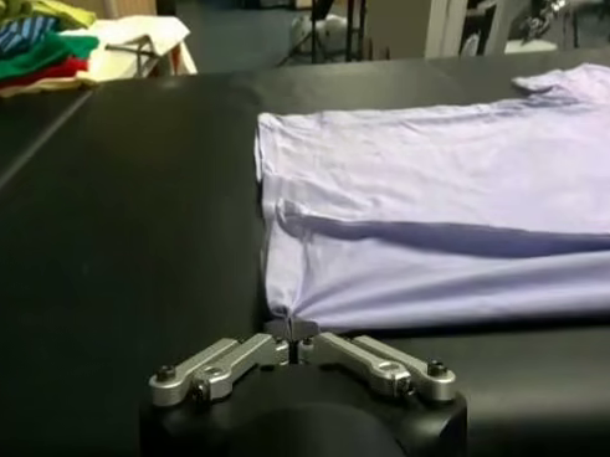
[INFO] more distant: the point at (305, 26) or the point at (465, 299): The point at (305, 26).
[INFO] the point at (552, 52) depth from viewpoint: 65.9 centimeters.
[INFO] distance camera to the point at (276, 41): 411.0 centimeters.
